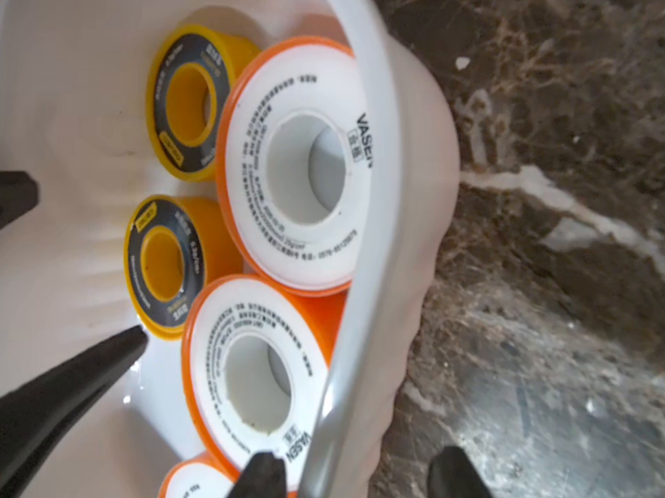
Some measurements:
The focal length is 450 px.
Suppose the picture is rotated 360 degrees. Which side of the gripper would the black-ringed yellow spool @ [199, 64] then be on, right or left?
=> left
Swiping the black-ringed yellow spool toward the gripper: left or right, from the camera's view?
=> right
